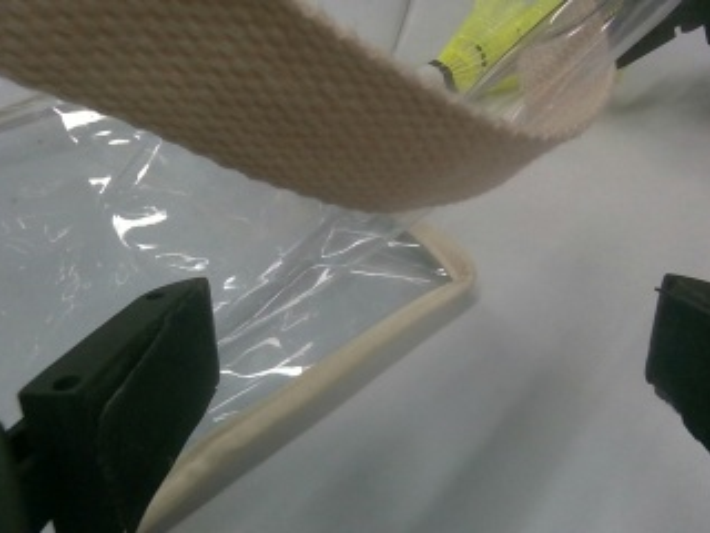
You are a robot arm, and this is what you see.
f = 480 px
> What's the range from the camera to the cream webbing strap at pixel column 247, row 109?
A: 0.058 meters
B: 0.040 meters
A
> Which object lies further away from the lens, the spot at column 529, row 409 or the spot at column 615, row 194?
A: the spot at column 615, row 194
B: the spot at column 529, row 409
A
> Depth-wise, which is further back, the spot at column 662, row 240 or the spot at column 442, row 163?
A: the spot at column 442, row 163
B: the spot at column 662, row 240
B
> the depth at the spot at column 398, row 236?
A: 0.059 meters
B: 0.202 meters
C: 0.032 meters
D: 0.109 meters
B
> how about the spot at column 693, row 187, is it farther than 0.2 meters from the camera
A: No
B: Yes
B
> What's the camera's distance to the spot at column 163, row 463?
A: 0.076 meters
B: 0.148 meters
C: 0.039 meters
A
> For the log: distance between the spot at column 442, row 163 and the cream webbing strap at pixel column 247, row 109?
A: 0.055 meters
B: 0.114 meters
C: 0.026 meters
C
